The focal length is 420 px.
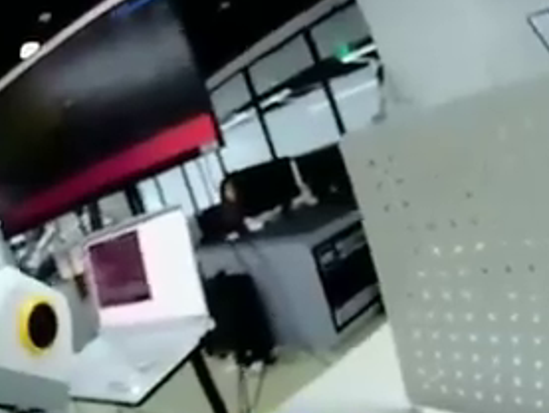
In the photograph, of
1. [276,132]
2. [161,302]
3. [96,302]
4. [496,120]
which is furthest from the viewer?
[276,132]

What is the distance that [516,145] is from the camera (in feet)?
1.047

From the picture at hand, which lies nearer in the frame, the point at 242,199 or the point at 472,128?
the point at 472,128

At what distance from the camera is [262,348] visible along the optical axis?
8.818 feet

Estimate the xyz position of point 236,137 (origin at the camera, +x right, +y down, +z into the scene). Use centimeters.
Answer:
(-46.9, -86.7, 526.0)

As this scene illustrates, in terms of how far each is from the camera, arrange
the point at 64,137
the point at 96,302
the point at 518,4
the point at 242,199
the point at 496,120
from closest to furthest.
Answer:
the point at 496,120 → the point at 64,137 → the point at 96,302 → the point at 518,4 → the point at 242,199

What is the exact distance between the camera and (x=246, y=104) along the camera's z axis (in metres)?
4.954

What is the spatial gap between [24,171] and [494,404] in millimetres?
918

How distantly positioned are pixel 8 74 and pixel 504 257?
949 millimetres

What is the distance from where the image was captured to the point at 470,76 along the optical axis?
2364 millimetres

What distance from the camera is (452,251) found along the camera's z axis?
0.399 meters

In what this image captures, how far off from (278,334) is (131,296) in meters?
1.946

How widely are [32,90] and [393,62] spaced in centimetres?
247.8

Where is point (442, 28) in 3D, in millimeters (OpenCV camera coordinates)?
(1089, -1150, 2385)

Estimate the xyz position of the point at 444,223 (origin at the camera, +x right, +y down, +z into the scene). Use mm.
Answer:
(171, 15, 397)

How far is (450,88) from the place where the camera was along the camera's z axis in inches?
97.42

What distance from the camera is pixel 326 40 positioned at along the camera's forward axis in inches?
153.58

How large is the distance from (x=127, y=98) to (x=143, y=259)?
1.126 feet

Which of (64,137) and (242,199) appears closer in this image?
(64,137)

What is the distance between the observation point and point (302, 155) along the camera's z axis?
4184 mm

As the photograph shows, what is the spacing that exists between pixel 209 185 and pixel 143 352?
16.810 ft

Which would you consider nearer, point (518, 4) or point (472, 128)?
point (472, 128)

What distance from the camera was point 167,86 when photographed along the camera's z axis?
0.658 metres
